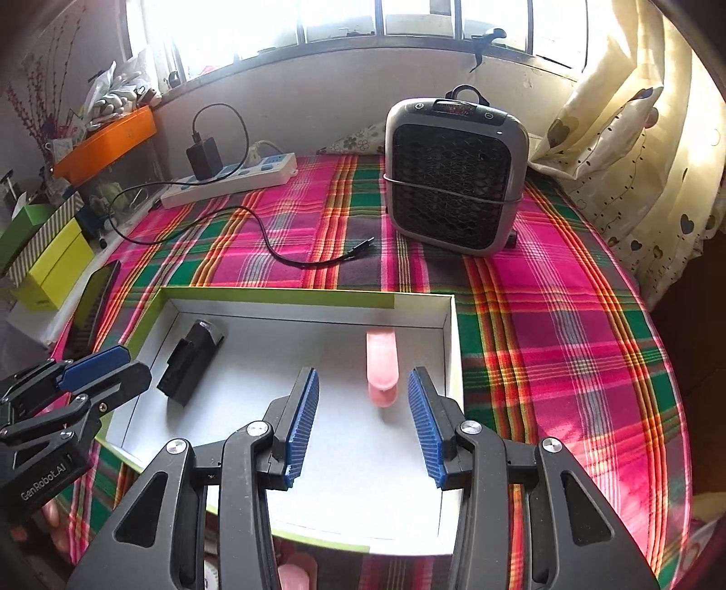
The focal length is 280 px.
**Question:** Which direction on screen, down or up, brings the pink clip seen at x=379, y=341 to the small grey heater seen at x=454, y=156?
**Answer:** up

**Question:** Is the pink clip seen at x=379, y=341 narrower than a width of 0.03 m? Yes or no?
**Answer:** yes

